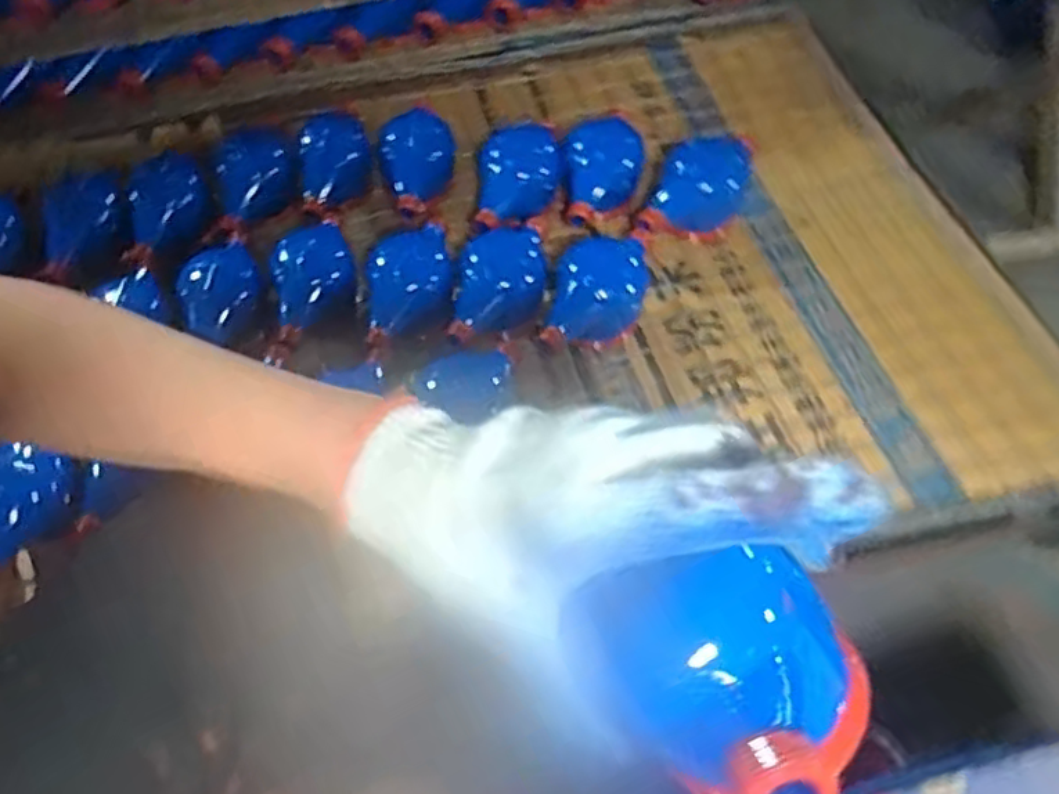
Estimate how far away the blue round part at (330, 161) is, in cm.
87.2
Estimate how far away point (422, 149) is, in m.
0.853
